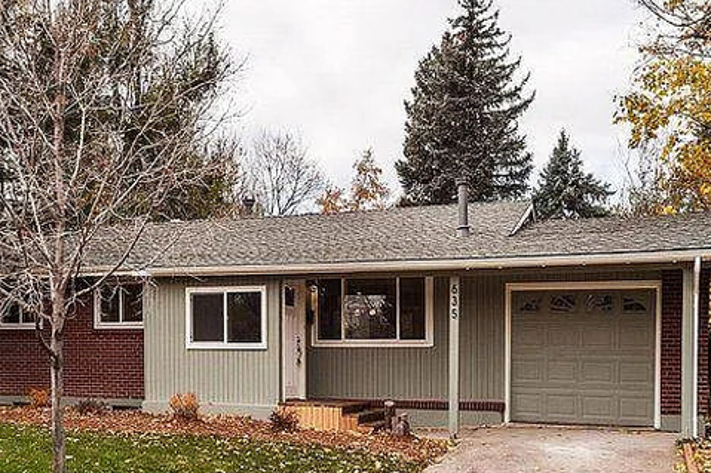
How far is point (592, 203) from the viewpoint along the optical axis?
1337 inches

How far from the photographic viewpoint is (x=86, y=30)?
1030 cm

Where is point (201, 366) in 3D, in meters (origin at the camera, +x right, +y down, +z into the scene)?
(-2.48, 2.10, 14.87)

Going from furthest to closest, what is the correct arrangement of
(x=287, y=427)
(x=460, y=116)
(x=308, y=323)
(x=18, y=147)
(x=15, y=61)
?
(x=460, y=116), (x=308, y=323), (x=287, y=427), (x=15, y=61), (x=18, y=147)

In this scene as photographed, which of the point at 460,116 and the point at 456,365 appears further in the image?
the point at 460,116

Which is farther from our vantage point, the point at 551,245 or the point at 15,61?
the point at 551,245

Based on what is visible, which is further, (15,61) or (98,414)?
(98,414)

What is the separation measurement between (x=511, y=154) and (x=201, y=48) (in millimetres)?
15845

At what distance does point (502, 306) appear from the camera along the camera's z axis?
14359 millimetres

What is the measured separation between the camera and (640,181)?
30183 millimetres

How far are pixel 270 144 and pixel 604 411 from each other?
26100 mm

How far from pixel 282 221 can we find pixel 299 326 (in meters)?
3.29

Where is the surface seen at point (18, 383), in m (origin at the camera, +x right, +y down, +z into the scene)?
(-6.15, 2.68, 16.80)

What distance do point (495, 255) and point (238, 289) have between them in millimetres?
4282

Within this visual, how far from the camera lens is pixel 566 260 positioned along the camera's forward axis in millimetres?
12450

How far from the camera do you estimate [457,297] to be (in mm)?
12864

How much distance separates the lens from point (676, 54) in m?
13.9

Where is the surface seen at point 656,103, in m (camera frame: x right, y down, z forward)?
(4.91, -2.18, 15.14)

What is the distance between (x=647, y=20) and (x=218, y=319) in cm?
809

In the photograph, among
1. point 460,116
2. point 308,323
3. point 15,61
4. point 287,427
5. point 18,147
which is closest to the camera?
point 18,147

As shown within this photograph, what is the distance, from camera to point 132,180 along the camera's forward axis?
1089cm

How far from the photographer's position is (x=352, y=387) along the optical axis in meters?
15.0

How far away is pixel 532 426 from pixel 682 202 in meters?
12.4
